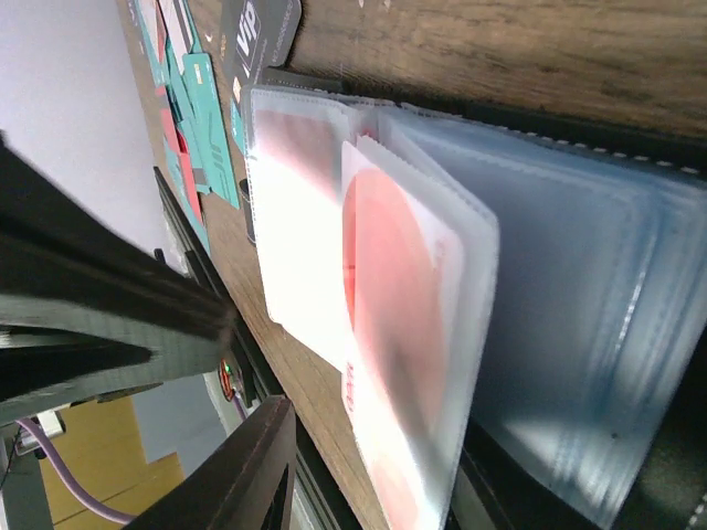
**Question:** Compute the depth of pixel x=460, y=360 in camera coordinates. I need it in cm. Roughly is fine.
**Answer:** I'd estimate 6 cm.

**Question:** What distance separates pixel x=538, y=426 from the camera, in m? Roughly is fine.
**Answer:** Roughly 0.07 m.

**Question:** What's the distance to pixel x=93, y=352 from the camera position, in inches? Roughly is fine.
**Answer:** The camera is 4 in from pixel x=93, y=352.

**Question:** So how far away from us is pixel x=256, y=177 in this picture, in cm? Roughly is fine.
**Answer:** Its depth is about 15 cm.

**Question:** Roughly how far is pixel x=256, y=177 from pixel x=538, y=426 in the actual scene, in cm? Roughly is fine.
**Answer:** That's roughly 11 cm.

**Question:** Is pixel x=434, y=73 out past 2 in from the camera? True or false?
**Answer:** true

